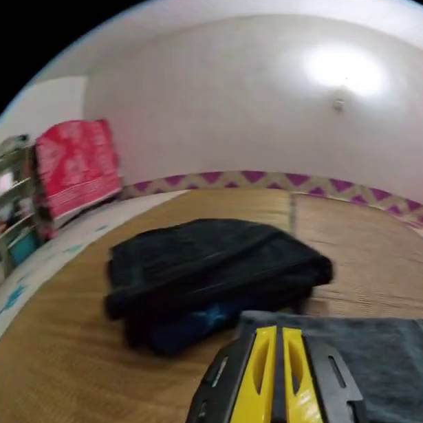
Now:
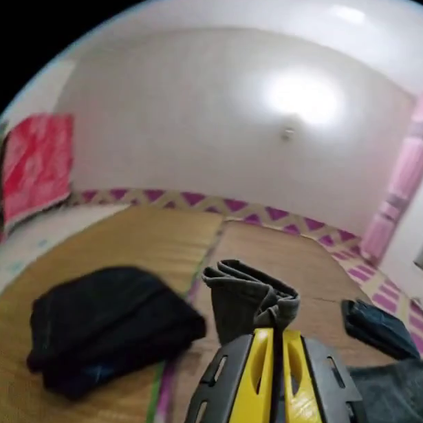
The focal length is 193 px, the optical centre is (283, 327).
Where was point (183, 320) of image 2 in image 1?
[309, 261]
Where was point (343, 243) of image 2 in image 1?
[411, 213]
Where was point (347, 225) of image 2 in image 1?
[413, 194]
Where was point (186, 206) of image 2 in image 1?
[248, 184]
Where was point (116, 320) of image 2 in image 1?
[235, 256]
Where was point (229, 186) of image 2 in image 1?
[289, 160]
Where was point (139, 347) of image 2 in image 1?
[267, 286]
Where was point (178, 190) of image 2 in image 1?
[236, 170]
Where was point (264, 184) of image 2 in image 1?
[325, 156]
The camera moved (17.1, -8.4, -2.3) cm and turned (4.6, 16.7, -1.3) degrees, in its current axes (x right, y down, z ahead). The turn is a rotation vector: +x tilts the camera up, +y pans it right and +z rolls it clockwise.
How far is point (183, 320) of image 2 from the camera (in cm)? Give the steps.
In image 1: (309, 261)
Lens distortion: too large to triangulate
Depth ~ 39.5 cm
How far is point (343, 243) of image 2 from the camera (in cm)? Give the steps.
In image 1: (411, 213)
Lens distortion: too large to triangulate
Depth ~ 196.4 cm
